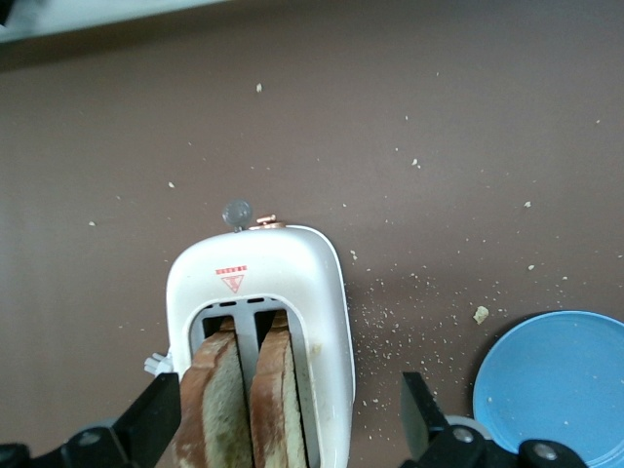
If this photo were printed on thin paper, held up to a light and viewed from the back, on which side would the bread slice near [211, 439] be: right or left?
Right.
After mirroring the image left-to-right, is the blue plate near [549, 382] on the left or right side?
Left.
